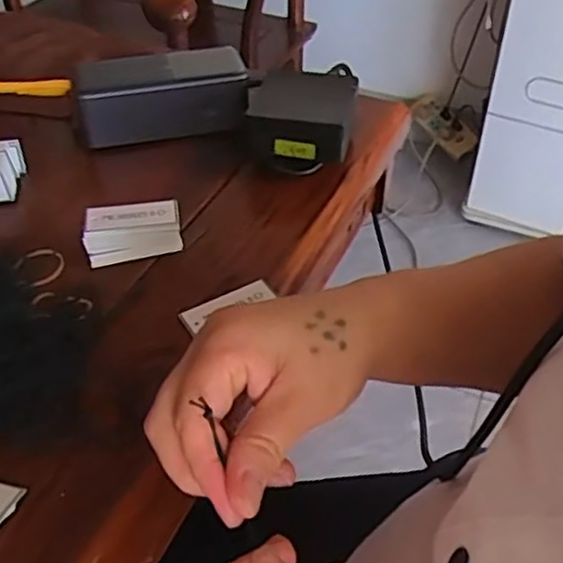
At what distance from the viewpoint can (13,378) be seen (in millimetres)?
353

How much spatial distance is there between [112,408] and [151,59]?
30.0cm

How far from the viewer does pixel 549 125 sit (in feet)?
4.56

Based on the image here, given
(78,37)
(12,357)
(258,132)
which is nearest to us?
(12,357)

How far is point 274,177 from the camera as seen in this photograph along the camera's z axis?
50.8 centimetres

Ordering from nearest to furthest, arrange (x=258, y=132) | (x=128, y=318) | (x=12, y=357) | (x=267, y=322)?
(x=267, y=322)
(x=12, y=357)
(x=128, y=318)
(x=258, y=132)

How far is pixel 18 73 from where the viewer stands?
606mm

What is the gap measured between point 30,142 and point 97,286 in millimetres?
179

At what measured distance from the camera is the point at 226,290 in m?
0.42

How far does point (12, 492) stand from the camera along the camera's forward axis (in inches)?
12.57

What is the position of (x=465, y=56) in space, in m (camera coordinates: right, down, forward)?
(0.438, -0.535, 1.626)

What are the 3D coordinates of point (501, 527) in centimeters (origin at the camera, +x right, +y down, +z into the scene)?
(7.1, 7.9, 22.9)

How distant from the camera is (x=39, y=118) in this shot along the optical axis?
22.41 inches

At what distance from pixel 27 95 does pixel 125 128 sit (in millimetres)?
129

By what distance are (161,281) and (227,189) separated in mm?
103

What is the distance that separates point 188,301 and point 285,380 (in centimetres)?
14.2

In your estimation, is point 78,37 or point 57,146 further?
point 78,37

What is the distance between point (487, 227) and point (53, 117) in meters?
1.26

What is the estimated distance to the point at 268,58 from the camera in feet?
4.62

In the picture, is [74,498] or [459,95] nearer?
[74,498]

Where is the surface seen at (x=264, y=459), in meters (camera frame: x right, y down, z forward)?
(-0.007, 0.068, 0.269)

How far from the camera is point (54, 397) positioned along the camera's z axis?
35.1 centimetres

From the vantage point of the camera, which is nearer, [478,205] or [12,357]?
[12,357]
